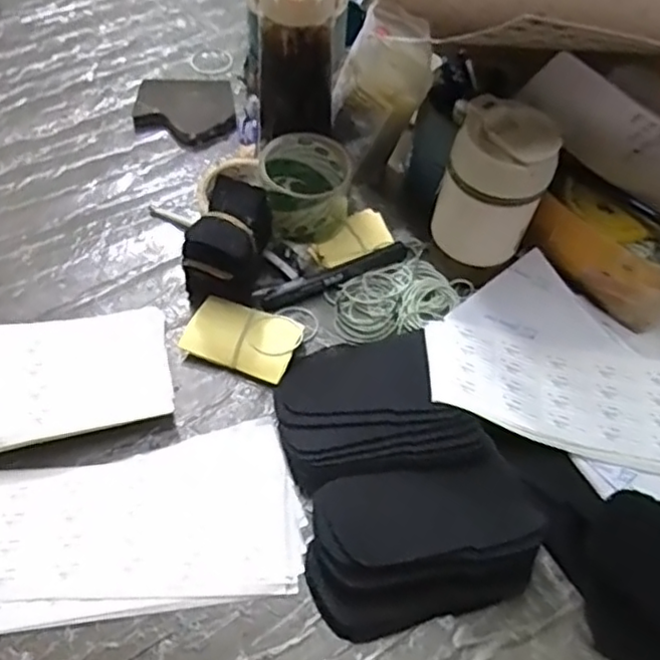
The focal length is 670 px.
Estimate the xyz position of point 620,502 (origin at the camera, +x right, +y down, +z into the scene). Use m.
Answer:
(0.212, 0.126, 0.491)

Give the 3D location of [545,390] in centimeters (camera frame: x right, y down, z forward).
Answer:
(18.1, 5.0, 56.3)

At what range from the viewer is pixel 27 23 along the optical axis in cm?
81.9

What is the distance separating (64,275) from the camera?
2.017ft

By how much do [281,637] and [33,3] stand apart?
0.81m

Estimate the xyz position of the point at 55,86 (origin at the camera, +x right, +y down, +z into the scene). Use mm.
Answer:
(-314, -279, 766)

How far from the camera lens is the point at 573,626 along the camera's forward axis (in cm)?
47.5

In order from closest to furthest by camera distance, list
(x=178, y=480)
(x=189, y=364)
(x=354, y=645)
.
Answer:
(x=354, y=645) < (x=178, y=480) < (x=189, y=364)

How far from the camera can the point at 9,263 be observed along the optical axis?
2.018 feet

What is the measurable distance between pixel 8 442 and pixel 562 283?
0.49 m

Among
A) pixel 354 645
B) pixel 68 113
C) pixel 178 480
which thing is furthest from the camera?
pixel 68 113

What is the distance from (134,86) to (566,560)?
0.66 meters

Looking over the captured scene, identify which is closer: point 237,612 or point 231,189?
point 237,612

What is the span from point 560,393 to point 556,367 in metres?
0.03

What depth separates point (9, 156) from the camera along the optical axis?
69.7cm

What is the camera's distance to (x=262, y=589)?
47.4 centimetres

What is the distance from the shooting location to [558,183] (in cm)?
62.5

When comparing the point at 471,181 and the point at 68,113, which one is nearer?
the point at 471,181

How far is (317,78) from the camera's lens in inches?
25.02

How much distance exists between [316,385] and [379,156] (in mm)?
259

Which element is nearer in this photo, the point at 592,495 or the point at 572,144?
the point at 592,495

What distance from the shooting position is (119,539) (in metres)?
0.48

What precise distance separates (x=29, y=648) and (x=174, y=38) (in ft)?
2.25
